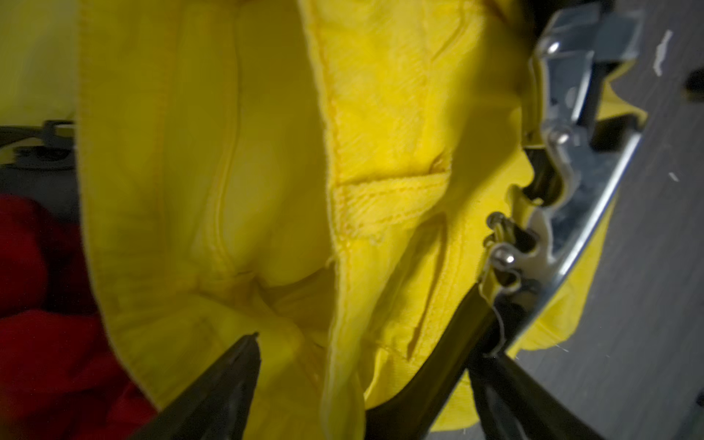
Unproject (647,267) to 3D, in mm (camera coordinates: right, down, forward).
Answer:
(224, 41, 190)

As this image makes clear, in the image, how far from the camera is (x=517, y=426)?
60mm

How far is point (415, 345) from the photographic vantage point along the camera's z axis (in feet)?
0.409

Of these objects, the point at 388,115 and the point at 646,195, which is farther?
the point at 646,195

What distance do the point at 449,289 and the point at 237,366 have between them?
0.310 ft

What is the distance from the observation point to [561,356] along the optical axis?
0.621ft

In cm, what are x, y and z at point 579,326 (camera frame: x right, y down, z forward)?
(17.1, 8.4, 19.0)

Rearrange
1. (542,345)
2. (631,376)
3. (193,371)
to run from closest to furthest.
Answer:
(193,371) → (542,345) → (631,376)

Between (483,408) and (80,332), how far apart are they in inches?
7.52

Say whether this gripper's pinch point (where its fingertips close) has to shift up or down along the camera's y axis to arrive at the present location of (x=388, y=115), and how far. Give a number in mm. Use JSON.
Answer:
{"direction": "up", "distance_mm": 74}

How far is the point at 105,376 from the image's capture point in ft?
0.431

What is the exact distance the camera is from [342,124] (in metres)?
0.059

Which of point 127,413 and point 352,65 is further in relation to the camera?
point 127,413

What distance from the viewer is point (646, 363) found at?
0.617ft

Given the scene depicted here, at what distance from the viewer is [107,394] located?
0.132m

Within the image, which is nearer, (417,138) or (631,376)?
(417,138)

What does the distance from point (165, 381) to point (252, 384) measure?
0.058m

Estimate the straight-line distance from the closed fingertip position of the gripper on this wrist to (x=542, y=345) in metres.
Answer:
0.129

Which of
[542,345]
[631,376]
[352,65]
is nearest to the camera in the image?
[352,65]

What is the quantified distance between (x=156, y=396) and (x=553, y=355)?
25.7cm

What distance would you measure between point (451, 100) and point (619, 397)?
0.264 meters

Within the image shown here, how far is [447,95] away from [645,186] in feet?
0.759

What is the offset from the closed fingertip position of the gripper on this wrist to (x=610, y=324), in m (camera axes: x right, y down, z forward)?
(0.194, 0.032, 0.094)

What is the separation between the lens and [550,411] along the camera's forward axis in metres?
0.056

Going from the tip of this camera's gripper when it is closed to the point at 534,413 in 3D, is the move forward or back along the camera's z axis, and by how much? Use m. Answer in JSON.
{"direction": "back", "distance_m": 0.038}

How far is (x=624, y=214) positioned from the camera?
0.191 meters

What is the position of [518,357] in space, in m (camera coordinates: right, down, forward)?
(0.123, 0.105, 0.189)
